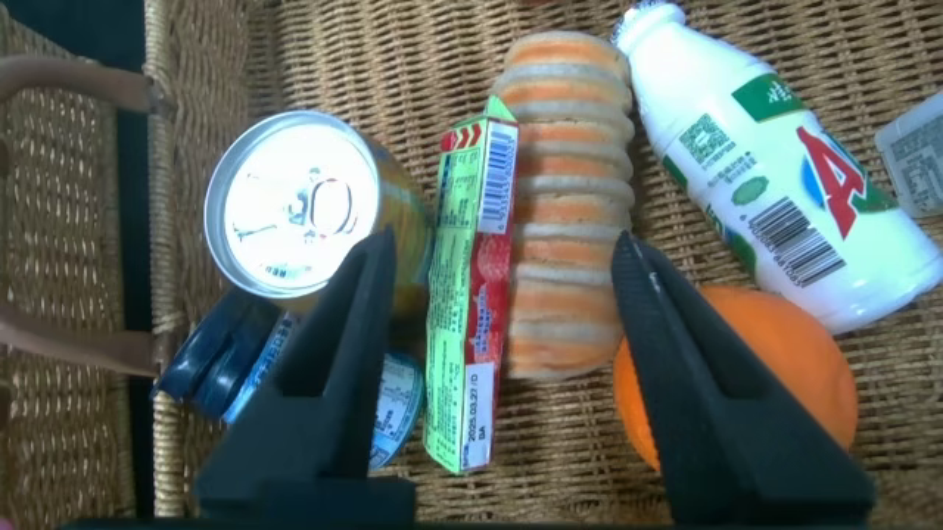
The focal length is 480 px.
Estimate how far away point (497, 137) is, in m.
0.167
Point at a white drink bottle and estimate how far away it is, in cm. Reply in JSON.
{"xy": [780, 162], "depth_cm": 16.5}
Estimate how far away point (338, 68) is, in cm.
25.7
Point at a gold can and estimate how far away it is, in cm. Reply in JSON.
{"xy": [295, 199], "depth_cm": 14.9}
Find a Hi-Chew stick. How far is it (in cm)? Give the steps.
Position in the image: (472, 280)
Edge pixels: (459, 472), (478, 116)
Apparent size = sqrt((478 - 459)^2 + (472 - 116)^2) = 357 px
Physical size: about 12.9 cm
Distance = focal length * physical size / apparent size = 480 * 12.9 / 357 = 17.3 cm
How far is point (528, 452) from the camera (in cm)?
21.2
